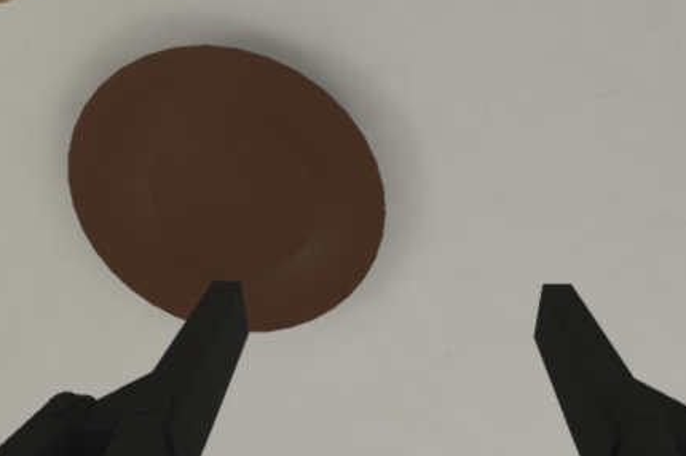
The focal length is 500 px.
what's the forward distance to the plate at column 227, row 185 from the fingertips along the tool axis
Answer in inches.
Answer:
That'd be 4.9 in.
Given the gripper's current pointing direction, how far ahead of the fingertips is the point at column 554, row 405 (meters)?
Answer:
About 0.127 m along the axis.
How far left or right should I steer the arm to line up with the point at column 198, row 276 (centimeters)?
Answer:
For the point at column 198, row 276: 10.5 cm to the left.
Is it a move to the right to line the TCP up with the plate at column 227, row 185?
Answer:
no
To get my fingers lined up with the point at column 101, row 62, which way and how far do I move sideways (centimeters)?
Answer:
13.5 cm to the left, roughly.
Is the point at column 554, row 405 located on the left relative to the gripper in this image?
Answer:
no
